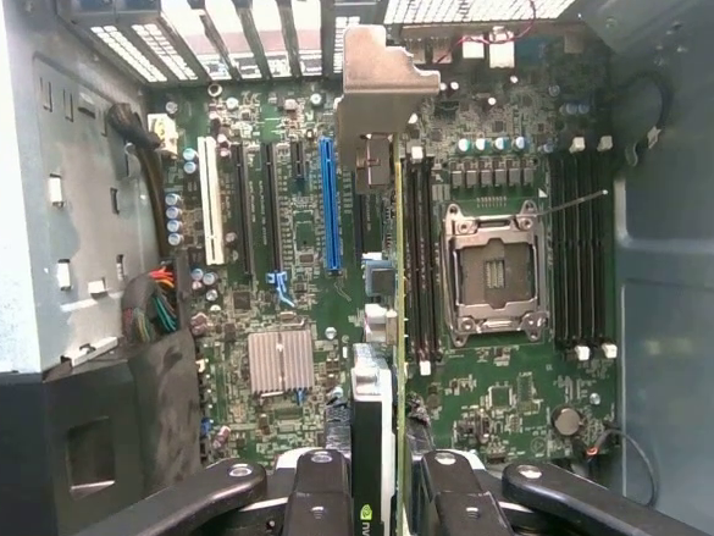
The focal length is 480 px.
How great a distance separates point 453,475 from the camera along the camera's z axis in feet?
0.332

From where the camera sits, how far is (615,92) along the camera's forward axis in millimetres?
339

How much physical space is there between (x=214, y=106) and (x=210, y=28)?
8.8cm

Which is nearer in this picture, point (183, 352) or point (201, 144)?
point (183, 352)

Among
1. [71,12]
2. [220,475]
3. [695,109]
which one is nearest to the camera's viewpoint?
[220,475]

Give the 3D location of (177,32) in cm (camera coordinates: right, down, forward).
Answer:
(-9.4, -12.4, 25.1)

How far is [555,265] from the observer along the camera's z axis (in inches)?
13.83

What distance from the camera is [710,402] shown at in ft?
0.890

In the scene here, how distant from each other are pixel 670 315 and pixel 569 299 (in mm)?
66

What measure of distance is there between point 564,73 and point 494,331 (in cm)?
19.1

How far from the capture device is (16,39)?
0.194 m

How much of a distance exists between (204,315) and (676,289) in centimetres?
30.8

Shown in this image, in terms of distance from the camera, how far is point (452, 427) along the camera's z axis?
0.354 meters

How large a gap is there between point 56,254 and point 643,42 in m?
0.334

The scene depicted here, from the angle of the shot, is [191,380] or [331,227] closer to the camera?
[191,380]

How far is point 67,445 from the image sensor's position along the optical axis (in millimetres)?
200

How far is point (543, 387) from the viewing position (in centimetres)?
35.7

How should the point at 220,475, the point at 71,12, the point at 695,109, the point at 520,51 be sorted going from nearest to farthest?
the point at 220,475, the point at 71,12, the point at 695,109, the point at 520,51

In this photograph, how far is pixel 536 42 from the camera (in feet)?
1.097

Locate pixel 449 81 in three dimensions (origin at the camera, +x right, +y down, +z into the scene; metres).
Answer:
(0.064, -0.130, 0.335)

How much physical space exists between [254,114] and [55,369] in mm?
209

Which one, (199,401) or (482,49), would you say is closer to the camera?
(482,49)

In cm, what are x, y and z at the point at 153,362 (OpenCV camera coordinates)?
(-10.7, 4.9, 24.8)
